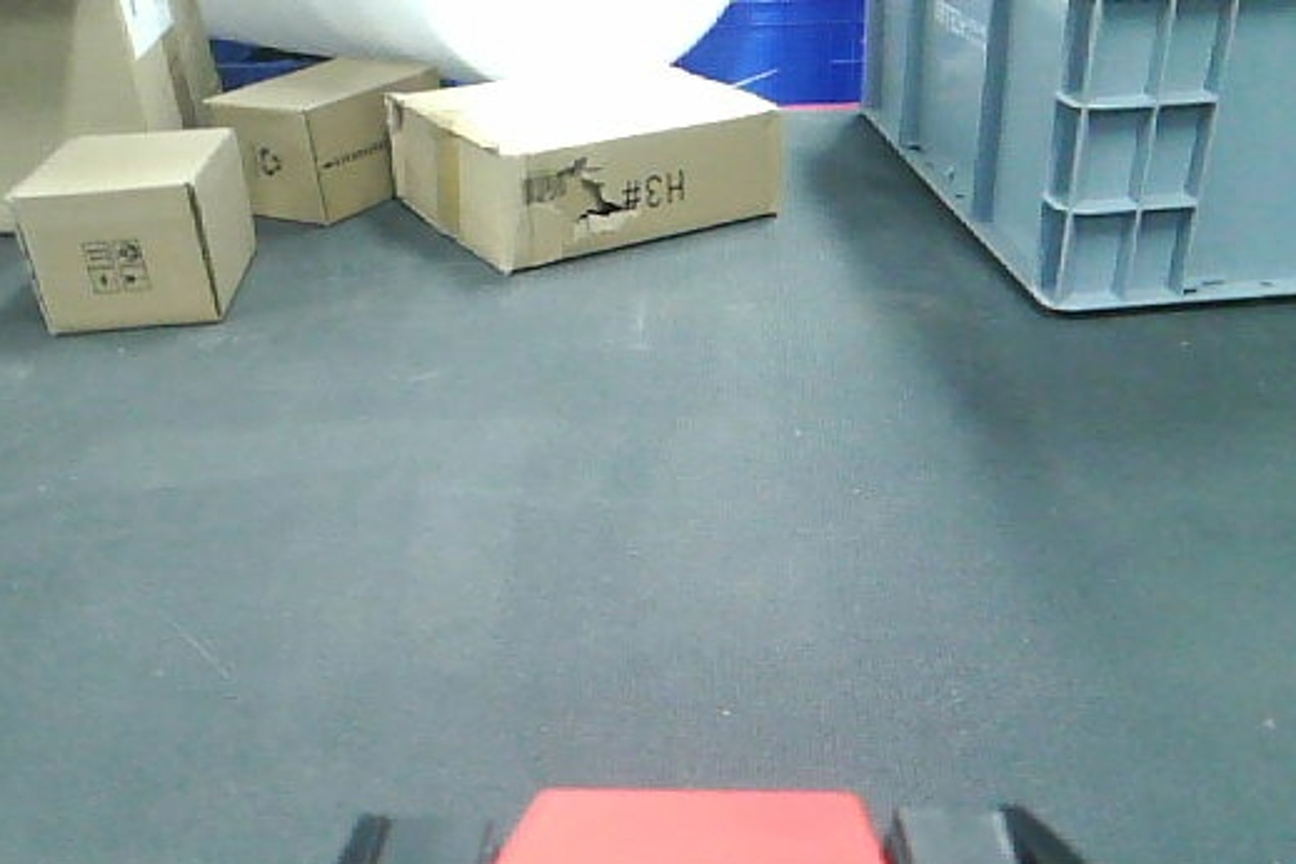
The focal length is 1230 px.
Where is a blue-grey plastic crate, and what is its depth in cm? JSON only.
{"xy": [1144, 151], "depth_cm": 73.3}
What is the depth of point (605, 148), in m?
0.908
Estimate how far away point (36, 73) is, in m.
0.972
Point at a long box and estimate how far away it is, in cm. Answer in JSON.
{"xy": [535, 173], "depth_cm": 88.9}
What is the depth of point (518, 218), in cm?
89.6
